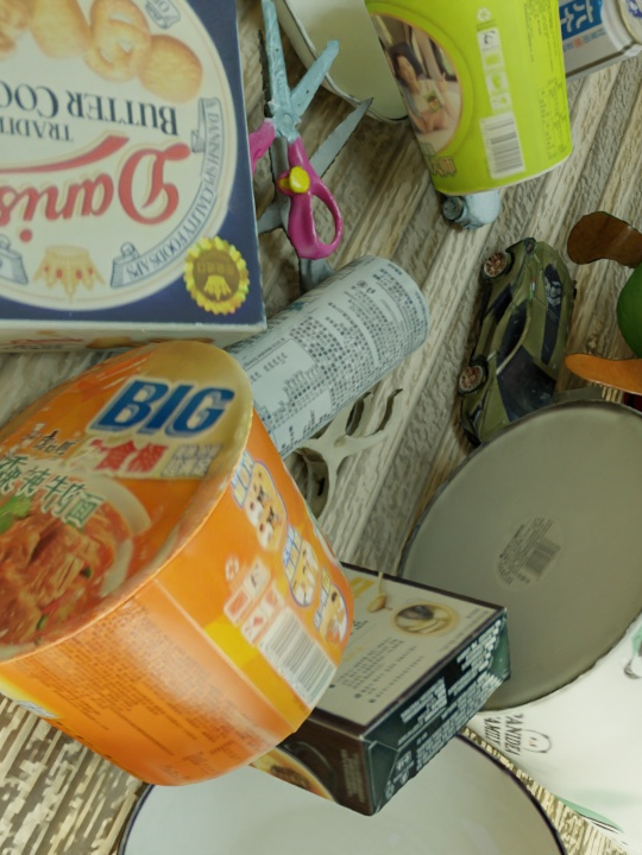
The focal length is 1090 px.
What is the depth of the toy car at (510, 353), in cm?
70.7
